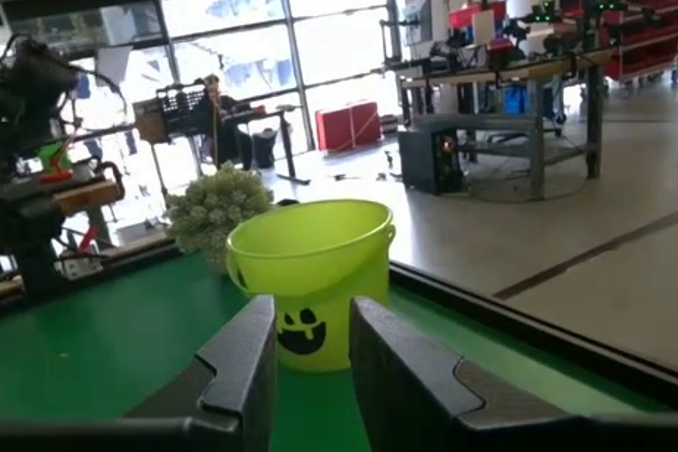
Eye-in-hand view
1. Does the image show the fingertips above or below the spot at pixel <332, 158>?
below
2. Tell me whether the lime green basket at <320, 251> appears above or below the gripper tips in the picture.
above
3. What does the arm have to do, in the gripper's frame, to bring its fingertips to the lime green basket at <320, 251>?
right 0.017 meters, down 0.055 meters, forward 0.185 meters
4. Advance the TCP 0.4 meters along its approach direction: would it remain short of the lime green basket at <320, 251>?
no
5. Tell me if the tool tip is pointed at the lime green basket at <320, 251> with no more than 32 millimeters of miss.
no
